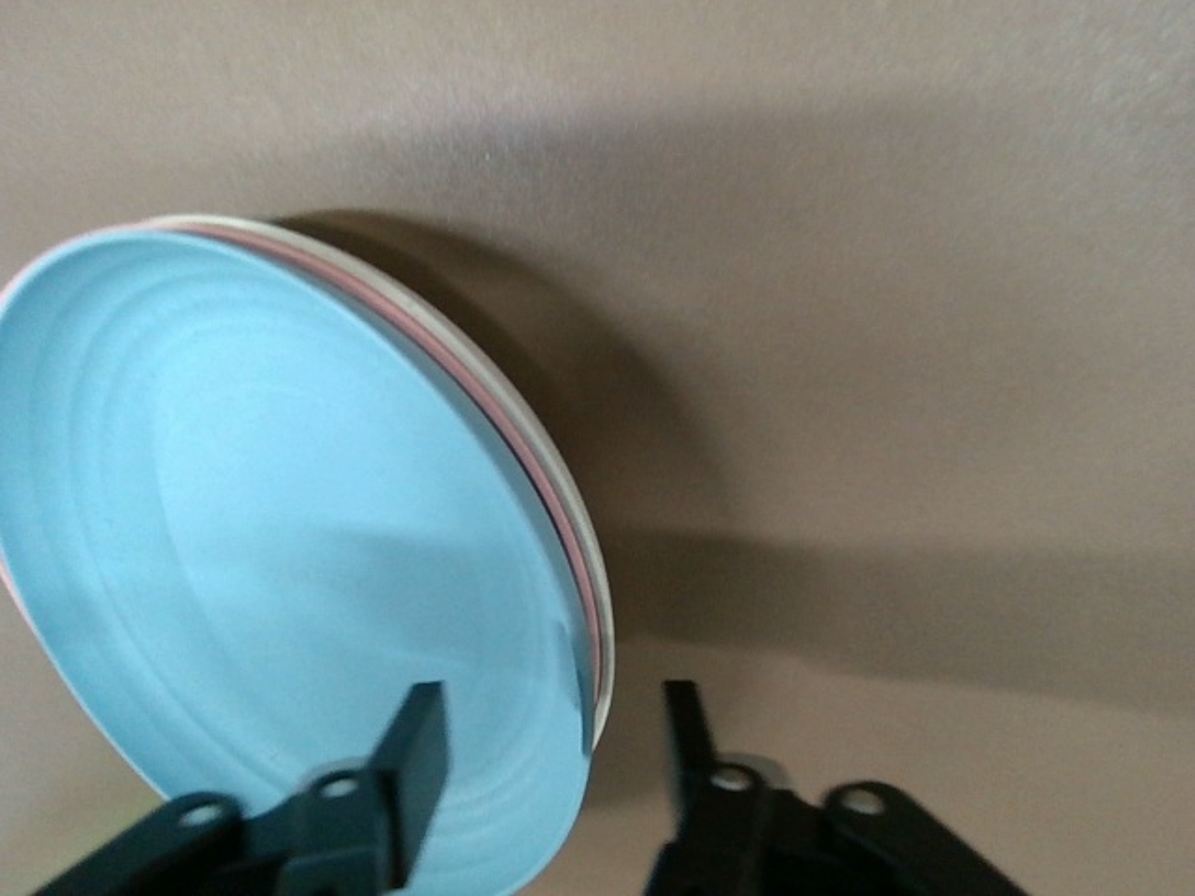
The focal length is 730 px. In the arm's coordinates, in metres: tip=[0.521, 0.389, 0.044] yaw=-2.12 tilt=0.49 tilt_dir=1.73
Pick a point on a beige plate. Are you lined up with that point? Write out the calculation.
Beige plate: at (566, 501)
Where the gripper would land: (575, 678)
Offset right in the image ~ 0.000 m
Offset up in the image ~ 0.049 m
Image right, in the arm's axes = (cos(yaw), sin(yaw)) = (cos(-2.12), sin(-2.12)) = (-0.522, -0.853)
Image up, in the arm's axes = (-sin(yaw), cos(yaw)) = (0.853, -0.522)
Move = offset right * image right + offset up * image up = 0.000 * (-0.522, -0.853) + 0.049 * (0.853, -0.522) = (0.042, -0.026) m
New position = tip + move = (0.521, 0.389) + (0.042, -0.026) = (0.563, 0.363) m
Length of the move = sqrt(0.042**2 + (-0.026)**2) = 0.049 m
Lined up (within 0.02 m)? 0.049 >= 0.02, so no
